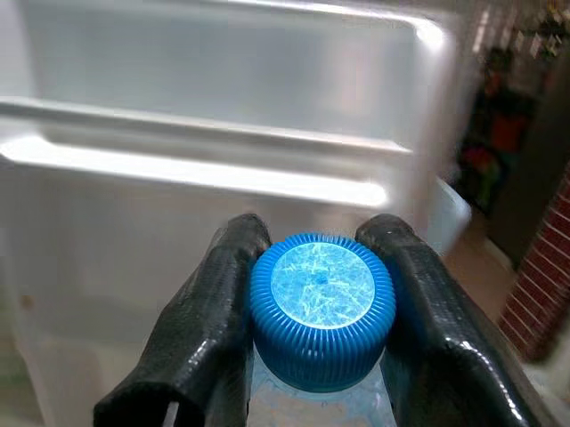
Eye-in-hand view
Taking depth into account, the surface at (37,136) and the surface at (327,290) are 12.2 inches apart.
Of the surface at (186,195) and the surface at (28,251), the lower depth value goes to the surface at (186,195).
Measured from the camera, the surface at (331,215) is 11.4 inches away.
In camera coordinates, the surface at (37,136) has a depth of 11.3 inches.
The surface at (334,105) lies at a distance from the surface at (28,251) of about 12.6 inches.
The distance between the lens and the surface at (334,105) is 11.6 inches.
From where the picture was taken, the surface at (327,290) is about 2.8 inches away.
